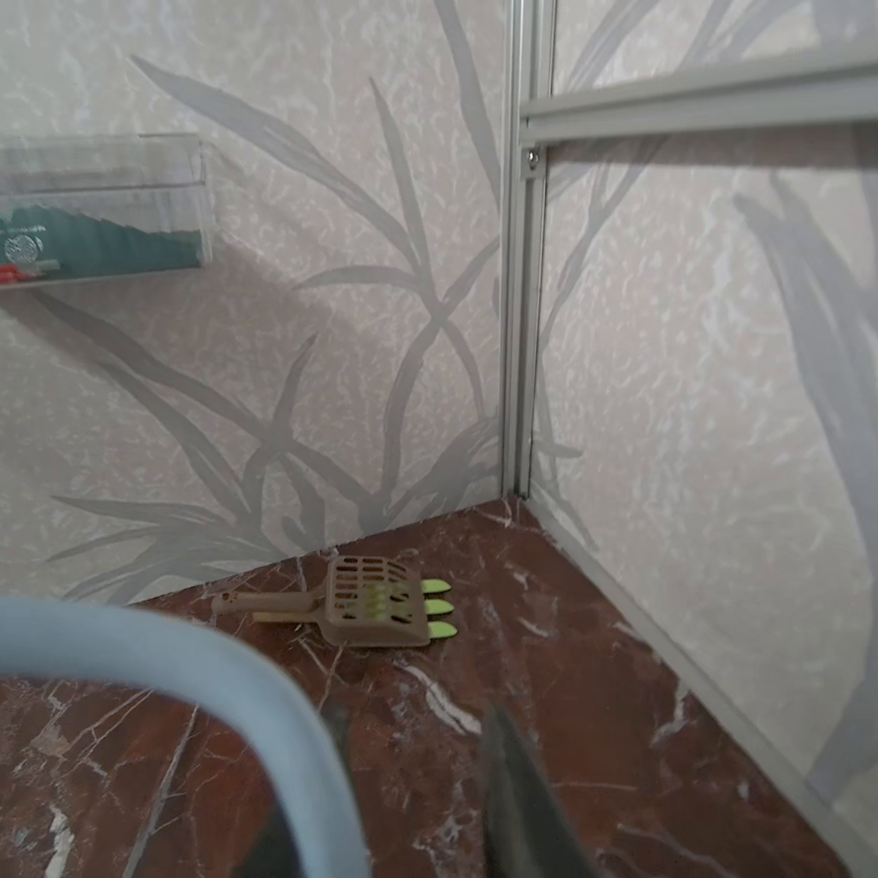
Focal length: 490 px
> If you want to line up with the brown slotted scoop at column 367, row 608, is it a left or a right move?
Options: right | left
left
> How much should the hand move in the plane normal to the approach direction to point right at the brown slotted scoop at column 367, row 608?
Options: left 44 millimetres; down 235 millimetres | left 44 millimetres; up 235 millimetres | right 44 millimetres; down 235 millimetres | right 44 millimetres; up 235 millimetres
left 44 millimetres; down 235 millimetres
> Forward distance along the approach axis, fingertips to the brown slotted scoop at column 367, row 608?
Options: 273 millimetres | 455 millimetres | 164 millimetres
273 millimetres
